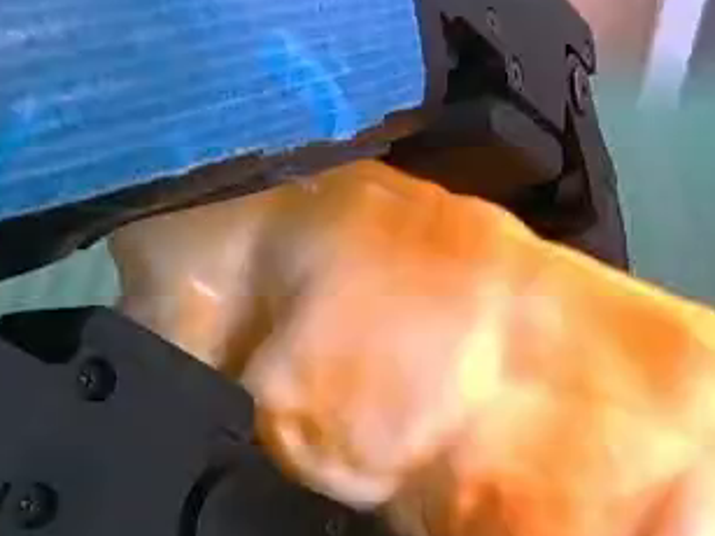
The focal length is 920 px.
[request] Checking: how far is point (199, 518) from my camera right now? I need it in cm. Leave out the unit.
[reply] 8.6
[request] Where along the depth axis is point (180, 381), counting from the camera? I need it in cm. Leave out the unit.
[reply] 8.8
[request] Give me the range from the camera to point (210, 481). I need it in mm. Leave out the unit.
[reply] 88
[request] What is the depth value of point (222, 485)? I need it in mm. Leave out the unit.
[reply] 88
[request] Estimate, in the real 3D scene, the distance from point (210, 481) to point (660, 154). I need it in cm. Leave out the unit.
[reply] 27.7
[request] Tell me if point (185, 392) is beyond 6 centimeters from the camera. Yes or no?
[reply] Yes.
